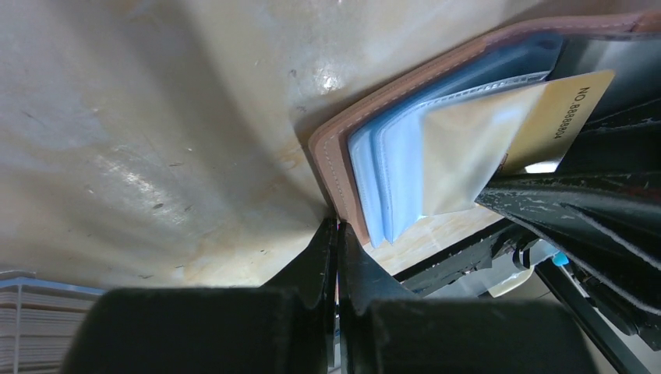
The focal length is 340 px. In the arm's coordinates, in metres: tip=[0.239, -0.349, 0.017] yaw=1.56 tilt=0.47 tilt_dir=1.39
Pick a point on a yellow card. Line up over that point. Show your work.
Yellow card: pixel (572, 93)
Where the gripper would land: (332, 223)
Gap right in the image: about 0.074 m
Gap up in the image: about 0.063 m
Image right, in the arm's axes = (cos(yaw), sin(yaw)) = (cos(1.56), sin(1.56)) = (0.011, 1.000)
Image up, in the arm's axes = (-sin(yaw), cos(yaw)) = (-1.000, 0.011)
Move = gap right * image right + gap up * image up = 0.074 * (0.011, 1.000) + 0.063 * (-1.000, 0.011) = (-0.062, 0.075) m
Goal = tip + move = (0.239, -0.349) + (-0.062, 0.075) = (0.177, -0.274) m
Distance to move = sqrt((-0.062)^2 + 0.075^2) = 0.097 m
Already lined up (within 0.02 m)? 0.097 >= 0.02, so no
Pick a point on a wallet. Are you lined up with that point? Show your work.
Wallet: pixel (634, 25)
Where the gripper would land: (332, 223)
Gap right in the image: about 0.090 m
Gap up in the image: about 0.080 m
Image right, in the arm's axes = (cos(yaw), sin(yaw)) = (cos(1.56), sin(1.56)) = (0.011, 1.000)
Image up, in the arm's axes = (-sin(yaw), cos(yaw)) = (-1.000, 0.011)
Move = gap right * image right + gap up * image up = 0.090 * (0.011, 1.000) + 0.080 * (-1.000, 0.011) = (-0.079, 0.091) m
Goal = tip + move = (0.239, -0.349) + (-0.079, 0.091) = (0.160, -0.258) m
Distance to move = sqrt((-0.079)^2 + 0.091^2) = 0.121 m
Lined up (within 0.02 m)? 0.121 >= 0.02, so no
